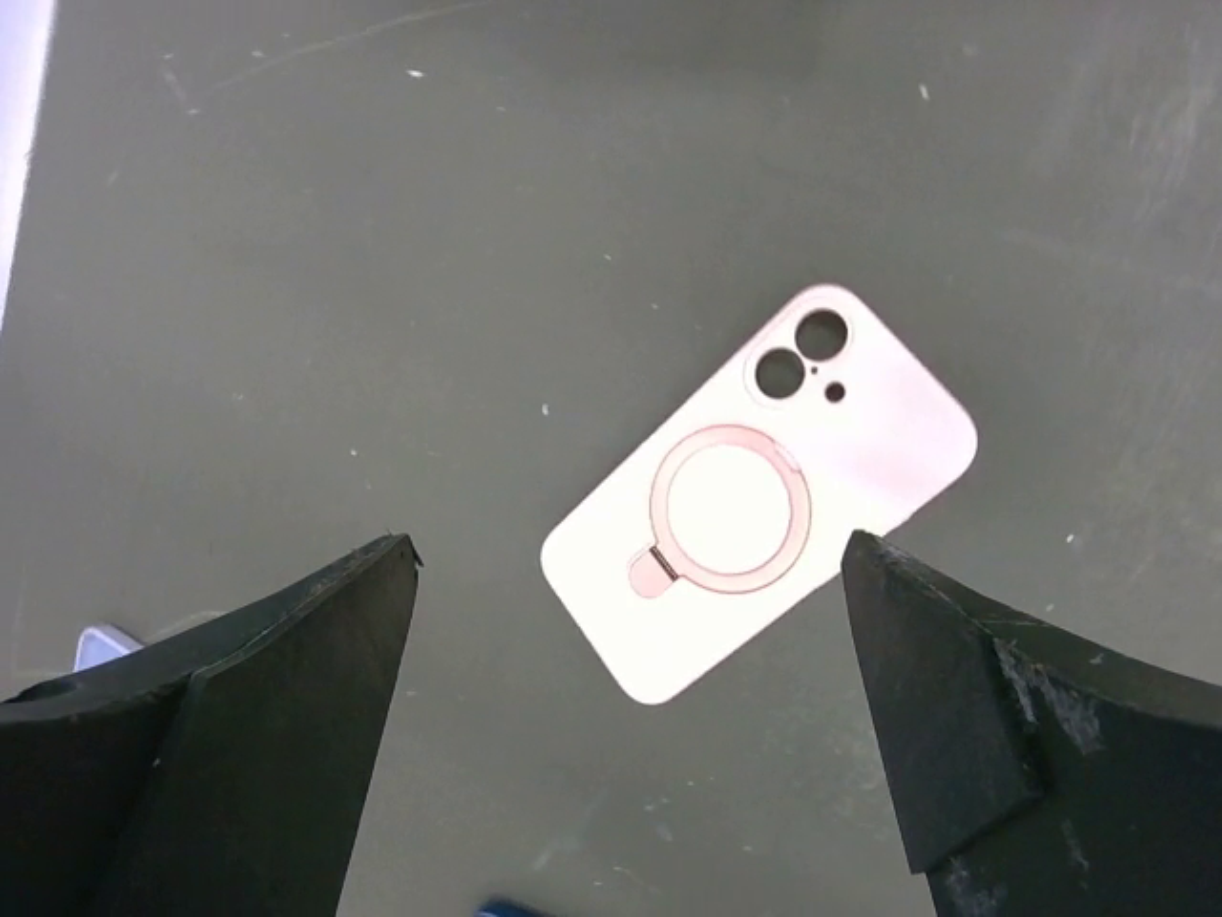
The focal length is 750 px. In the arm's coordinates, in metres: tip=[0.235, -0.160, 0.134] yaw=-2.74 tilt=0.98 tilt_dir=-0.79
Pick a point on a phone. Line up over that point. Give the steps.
Phone: pixel (821, 434)
Spot straight below the gripper: (791, 519)
Error right in the image ≈ 0.009 m
Error up in the image ≈ 0.027 m
Image right, in the arm's axes = (cos(yaw), sin(yaw)) = (cos(-2.74), sin(-2.74)) = (-0.920, -0.391)
Image up, in the arm's axes = (-sin(yaw), cos(yaw)) = (0.391, -0.920)
Move = error right · image right + error up · image up = 0.009 · (-0.920, -0.391) + 0.027 · (0.391, -0.920) = (0.002, -0.028) m
Target = tip + move = (0.235, -0.160) + (0.002, -0.028) = (0.237, -0.188) m
Distance to move = √(0.002² + (-0.028)²) = 0.028 m
Lined up before moving (within 0.02 m)? 0.028 ≥ 0.02, so no
